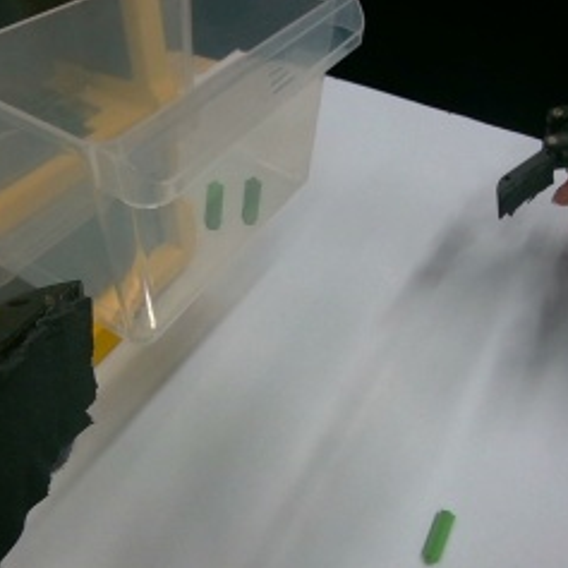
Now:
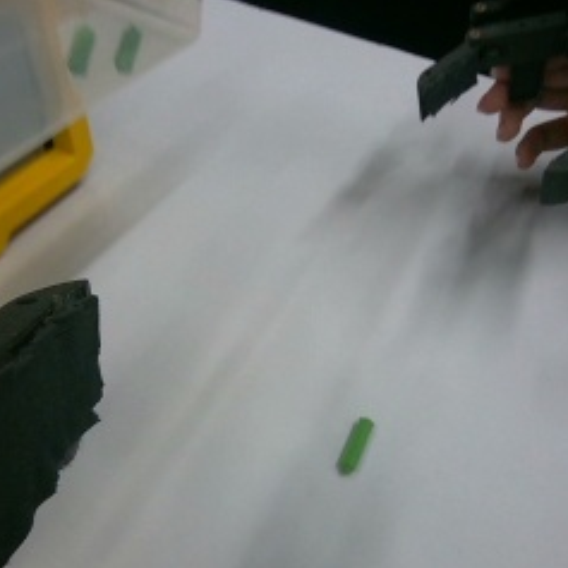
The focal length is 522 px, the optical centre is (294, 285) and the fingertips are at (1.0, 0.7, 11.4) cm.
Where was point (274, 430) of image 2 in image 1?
[363, 517]
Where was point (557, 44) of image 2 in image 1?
out of view
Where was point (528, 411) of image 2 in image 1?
out of view
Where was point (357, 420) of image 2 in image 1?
[438, 512]
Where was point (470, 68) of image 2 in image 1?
[547, 172]
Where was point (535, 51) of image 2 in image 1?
out of view
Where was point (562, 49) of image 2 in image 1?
out of view
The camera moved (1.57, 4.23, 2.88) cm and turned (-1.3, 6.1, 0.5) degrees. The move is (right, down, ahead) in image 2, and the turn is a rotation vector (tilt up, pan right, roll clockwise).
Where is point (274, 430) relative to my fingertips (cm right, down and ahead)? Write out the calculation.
Match in image 1: (363, 517)
Lens distortion: small
Corrected for the turn = (363, 517) rotated by (1.3, -6.1, -0.5) degrees = (309, 501)
Shift in y = 501 − 430 = 71 px
Pixels from centre = 501 − 285 = 216 px
Depth = (focal length × move down − pixels from centre × move ahead) / shift = (522 × 4.23 − 216 × 2.88) / 71 = (2208.06 − 622.08) / 71 = 1585.98 / 71 = 22.3 cm
Right of the camera = (x − centre x) × depth / focal length = (274 − 294) × 22.3 / 522 = -0.9 cm
Down from the camera = (y − centre y) × depth / focal length = (430 − 285) × 22.3 / 522 = 6.2 cm
Offset = (right, down, depth) − fingertips = (-0.9, 6.2, 22.3) − (1.0, 0.7, 11.4) = (-1.9, 5.5, 10.9) cm
Is that point where the fingertips would close? no
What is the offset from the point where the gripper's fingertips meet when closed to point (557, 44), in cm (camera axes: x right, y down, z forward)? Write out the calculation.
Match in image 1: out of view, so can't triangulate
Depth by eye ≈ 26.8 cm
Right of the camera ≈ 13.6 cm
Down from the camera ≈ -12.5 cm
Offset = (right, down, depth) − fingertips = (13.6, -12.5, 26.8) − (1.0, 0.7, 11.4) = (12.6, -13.2, 15.4) cm
Is that point where the fingertips would close? no
